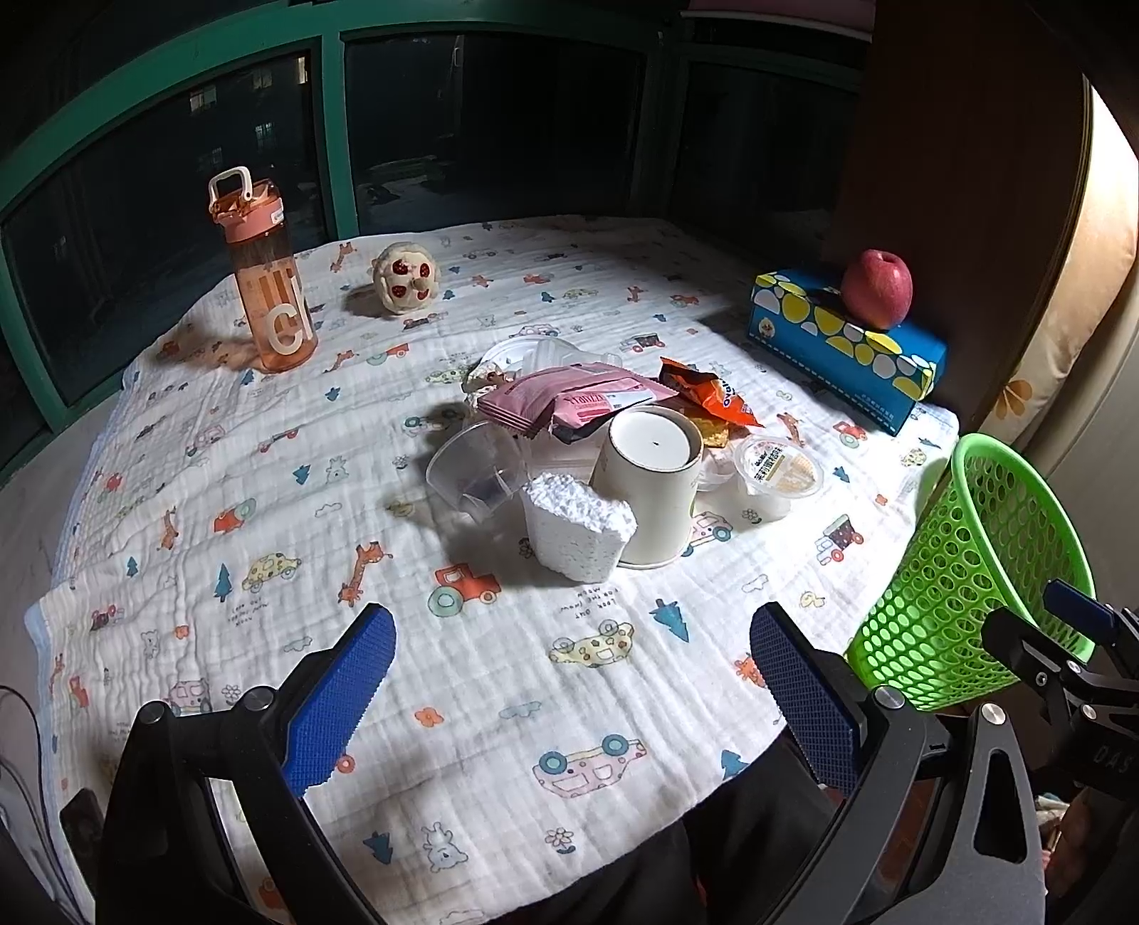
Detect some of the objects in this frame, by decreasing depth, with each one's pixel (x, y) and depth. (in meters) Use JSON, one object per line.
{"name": "white and red ball", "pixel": [406, 277], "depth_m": 0.441}
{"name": "blue tissue box", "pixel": [801, 317], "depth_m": 0.399}
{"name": "red apple", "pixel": [876, 289], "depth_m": 0.322}
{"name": "orange snack wrapper", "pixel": [713, 394], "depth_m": 0.319}
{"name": "small lidded plastic container", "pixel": [775, 473], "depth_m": 0.294}
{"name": "orange water bottle", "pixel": [251, 217], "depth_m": 0.274}
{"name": "clear plastic cup", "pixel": [481, 467], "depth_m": 0.264}
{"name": "pink snack wrapper", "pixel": [525, 405], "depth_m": 0.261}
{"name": "clear plastic cup", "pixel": [544, 453], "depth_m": 0.258}
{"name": "white paper cup", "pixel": [649, 459], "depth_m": 0.227}
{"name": "white foam block", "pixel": [579, 534], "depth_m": 0.225}

